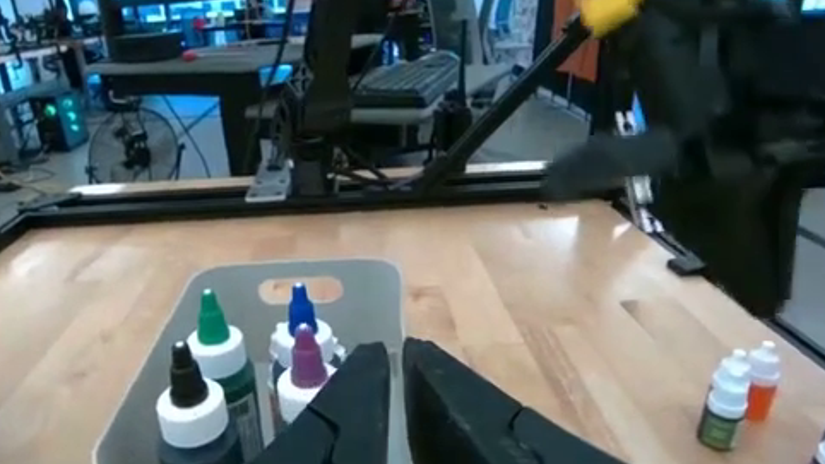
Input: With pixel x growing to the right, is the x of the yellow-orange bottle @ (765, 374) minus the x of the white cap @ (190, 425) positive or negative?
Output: positive
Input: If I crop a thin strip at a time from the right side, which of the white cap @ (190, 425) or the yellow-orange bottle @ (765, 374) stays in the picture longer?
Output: the white cap
